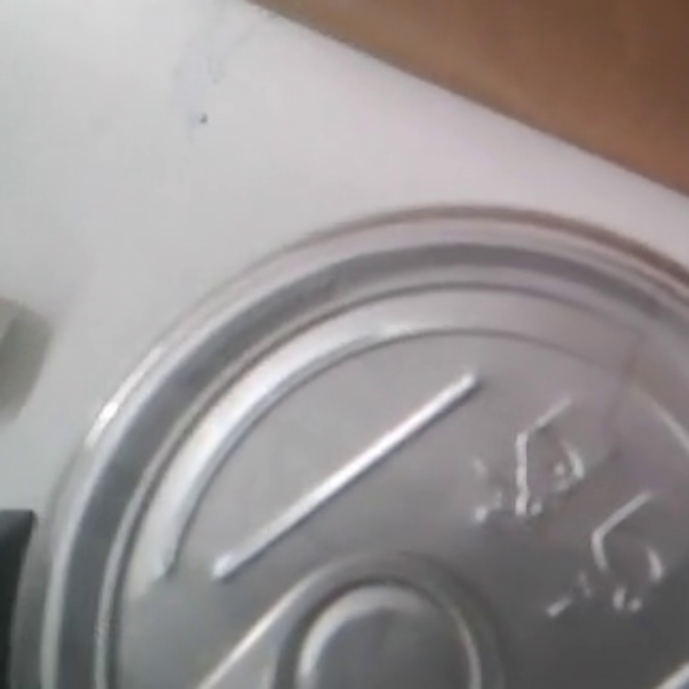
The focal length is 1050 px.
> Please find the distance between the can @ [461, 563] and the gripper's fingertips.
That's about 2.7 centimeters.
